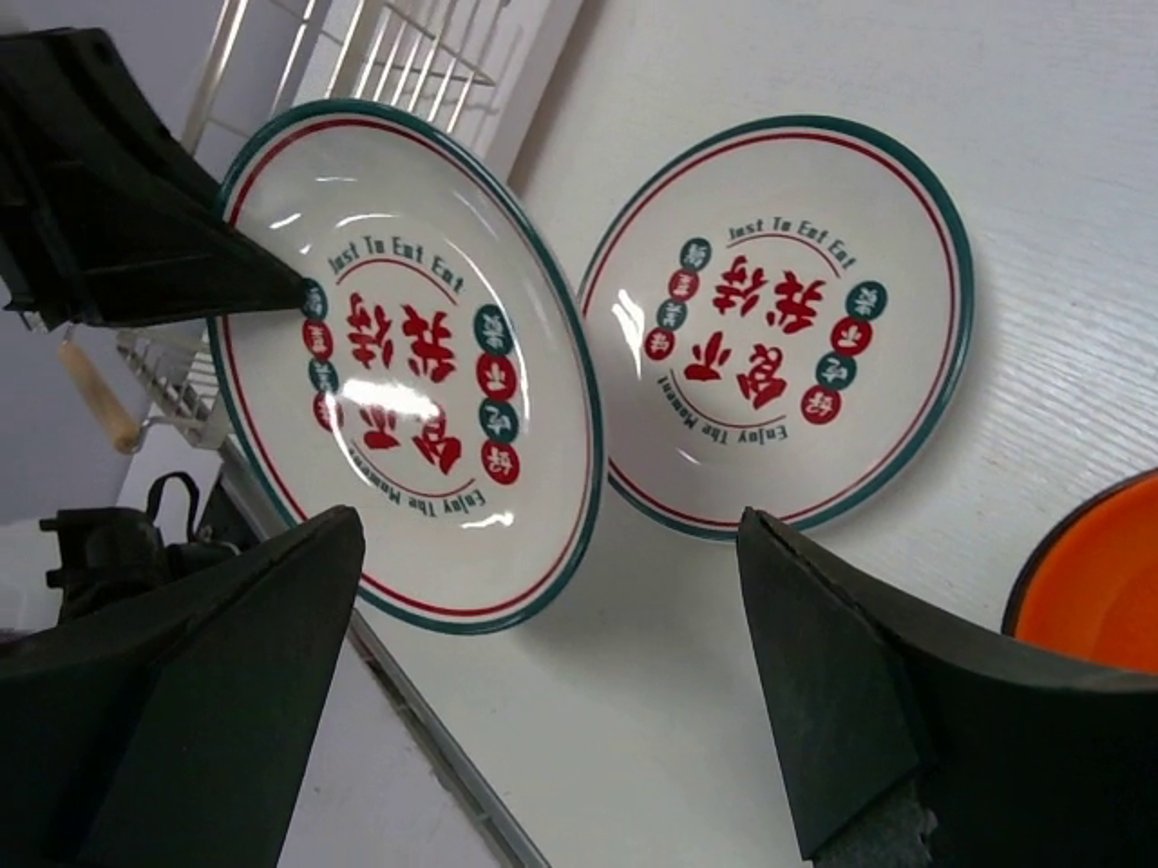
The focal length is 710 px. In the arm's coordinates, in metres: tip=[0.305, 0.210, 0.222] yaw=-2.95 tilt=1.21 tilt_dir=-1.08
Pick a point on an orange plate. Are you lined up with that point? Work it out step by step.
Orange plate: at (1082, 601)
Spot straight below the gripper: (853, 566)
Offset right in the image ~ 0.083 m
Offset up in the image ~ -0.015 m
Image right, in the arm's axes = (cos(yaw), sin(yaw)) = (cos(-2.95), sin(-2.95)) = (-0.982, -0.190)
Image up, in the arm's axes = (-sin(yaw), cos(yaw)) = (0.190, -0.982)
Move = offset right * image right + offset up * image up = 0.083 * (-0.982, -0.190) + (-0.015) * (0.190, -0.982) = (-0.084, -0.001) m
Goal = tip + move = (0.305, 0.210) + (-0.084, -0.001) = (0.221, 0.209) m
Distance to move = sqrt((-0.084)**2 + (-0.001)**2) = 0.084 m
Lined up (within 0.02 m)? 0.084 >= 0.02, so no
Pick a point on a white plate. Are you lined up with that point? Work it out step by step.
White plate: at (778, 293)
Spot straight below the gripper: (853, 566)
Offset right in the image ~ -0.020 m
Offset up in the image ~ 0.127 m
Image right, in the arm's axes = (cos(yaw), sin(yaw)) = (cos(-2.95), sin(-2.95)) = (-0.982, -0.190)
Image up, in the arm's axes = (-sin(yaw), cos(yaw)) = (0.190, -0.982)
Move = offset right * image right + offset up * image up = -0.020 * (-0.982, -0.190) + 0.127 * (0.190, -0.982) = (0.044, -0.121) m
Goal = tip + move = (0.305, 0.210) + (0.044, -0.121) = (0.349, 0.089) m
Distance to move = sqrt(0.044**2 + (-0.121)**2) = 0.129 m
Lined up (within 0.02 m)? 0.129 >= 0.02, so no
